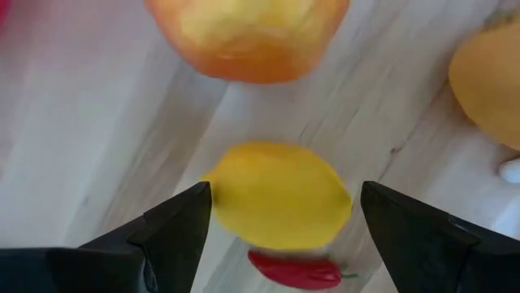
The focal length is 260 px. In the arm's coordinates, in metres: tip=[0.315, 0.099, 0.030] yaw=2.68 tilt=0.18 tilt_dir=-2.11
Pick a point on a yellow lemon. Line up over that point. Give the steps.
Yellow lemon: at (280, 194)
Where the gripper would land: (286, 195)
Error right in the image ~ -0.003 m
Error up in the image ~ 0.002 m
Image right, in the arm's axes = (cos(yaw), sin(yaw)) = (cos(2.68), sin(2.68)) = (-0.895, 0.445)
Image up, in the arm's axes = (-sin(yaw), cos(yaw)) = (-0.445, -0.895)
Move = error right * image right + error up * image up = -0.003 * (-0.895, 0.445) + 0.002 * (-0.445, -0.895) = (0.002, -0.003) m
New position = tip + move = (0.315, 0.099) + (0.002, -0.003) = (0.317, 0.096) m
Length of the move = sqrt(0.002**2 + (-0.003)**2) = 0.004 m
Lined up already (within 0.02 m)? 0.004 < 0.02, so yes
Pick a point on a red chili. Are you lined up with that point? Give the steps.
Red chili: at (296, 271)
Where the gripper would land: (286, 195)
Error right in the image ~ 0.010 m
Error up in the image ~ -0.059 m
Image right, in the arm's axes = (cos(yaw), sin(yaw)) = (cos(2.68), sin(2.68)) = (-0.895, 0.445)
Image up, in the arm's axes = (-sin(yaw), cos(yaw)) = (-0.445, -0.895)
Move = error right * image right + error up * image up = 0.010 * (-0.895, 0.445) + (-0.059) * (-0.445, -0.895) = (0.017, 0.057) m
New position = tip + move = (0.315, 0.099) + (0.017, 0.057) = (0.332, 0.156) m
Length of the move = sqrt(0.017**2 + 0.057**2) = 0.059 m
Lined up (within 0.02 m)? 0.059 >= 0.02, so no
